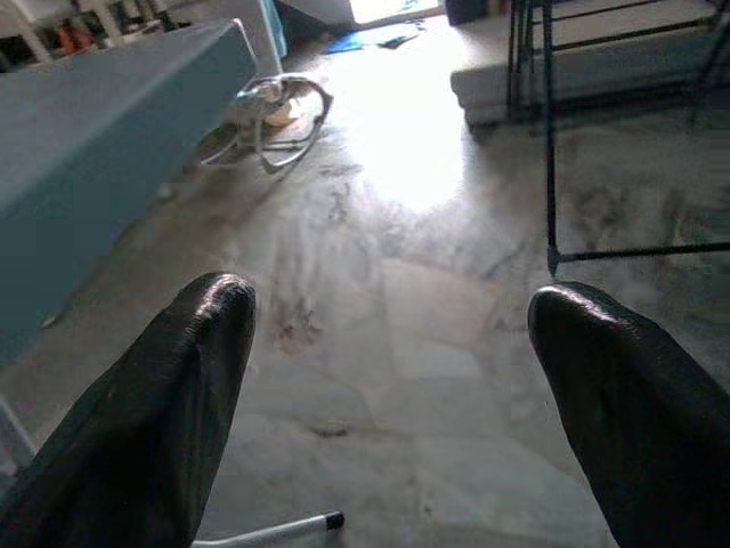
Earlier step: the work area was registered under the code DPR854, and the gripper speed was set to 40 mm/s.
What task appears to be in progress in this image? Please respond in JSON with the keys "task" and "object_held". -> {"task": "unclear; the open gripper is pointed toward the floor of a cluttered room", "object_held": null}
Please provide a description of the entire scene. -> Two dark gripper fingers extend into the view from the lower left and lower right, with nothing held between them. Beyond them lies a worn, stone-like floor that reflects bright light from the far end of the room. A grey-blue slab-like surface occupies the left side, and a thin black metal frame stands on the right.
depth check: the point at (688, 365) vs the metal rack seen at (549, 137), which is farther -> metal rack seen at (549, 137)
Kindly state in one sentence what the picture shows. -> The picture shows an open gripper with dark fingers above a shiny, mottled floor, with a grey-blue surface to the left and a black metal frame to the right.
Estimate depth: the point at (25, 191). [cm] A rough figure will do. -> 17
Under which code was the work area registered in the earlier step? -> DPR854
